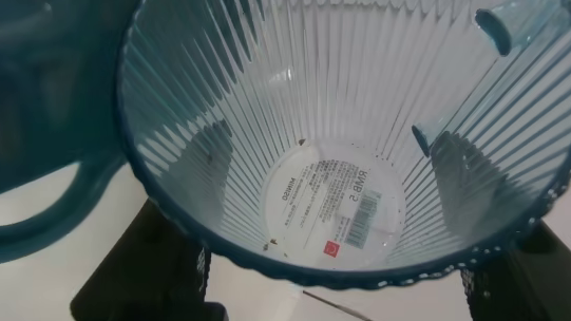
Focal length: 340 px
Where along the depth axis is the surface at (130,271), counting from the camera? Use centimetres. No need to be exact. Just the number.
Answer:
7
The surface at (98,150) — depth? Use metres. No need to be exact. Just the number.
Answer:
0.12
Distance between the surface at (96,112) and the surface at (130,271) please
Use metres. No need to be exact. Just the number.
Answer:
0.08
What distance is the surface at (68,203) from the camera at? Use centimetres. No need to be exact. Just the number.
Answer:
11
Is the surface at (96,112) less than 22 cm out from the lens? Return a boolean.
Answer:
true
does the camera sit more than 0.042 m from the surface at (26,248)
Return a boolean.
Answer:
true
